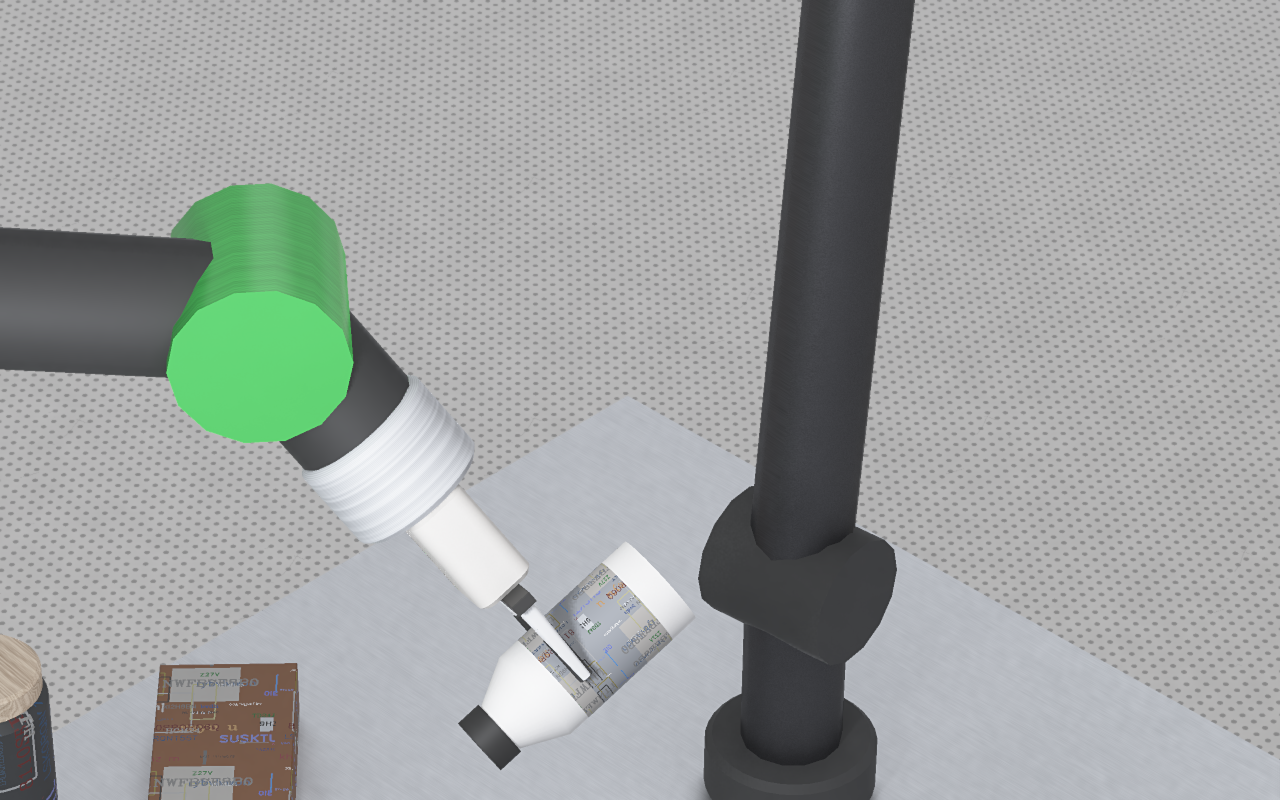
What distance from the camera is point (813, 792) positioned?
7.480 ft

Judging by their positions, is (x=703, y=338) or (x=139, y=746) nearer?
(x=139, y=746)

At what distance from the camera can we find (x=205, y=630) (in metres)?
3.873

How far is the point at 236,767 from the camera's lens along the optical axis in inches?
89.91

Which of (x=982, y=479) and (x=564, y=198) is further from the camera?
(x=564, y=198)

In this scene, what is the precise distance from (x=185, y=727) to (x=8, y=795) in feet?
0.469

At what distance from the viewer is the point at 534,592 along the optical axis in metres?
2.473

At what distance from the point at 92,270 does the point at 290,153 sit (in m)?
2.682

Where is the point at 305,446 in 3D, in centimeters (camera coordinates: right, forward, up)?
(-15.2, 193.0, -2.1)

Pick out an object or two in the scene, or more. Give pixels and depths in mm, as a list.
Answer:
- bottle (601, 634): 1979 mm

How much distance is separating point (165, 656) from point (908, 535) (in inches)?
27.94

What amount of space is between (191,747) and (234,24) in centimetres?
256.3

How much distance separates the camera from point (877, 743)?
2.364 meters

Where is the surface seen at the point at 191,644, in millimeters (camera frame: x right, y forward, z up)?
(-408, 3856, -222)

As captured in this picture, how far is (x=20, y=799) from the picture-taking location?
2201 mm

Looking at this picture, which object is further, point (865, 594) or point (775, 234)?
point (775, 234)

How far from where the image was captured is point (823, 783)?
7.487ft

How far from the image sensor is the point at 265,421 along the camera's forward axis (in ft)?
6.277
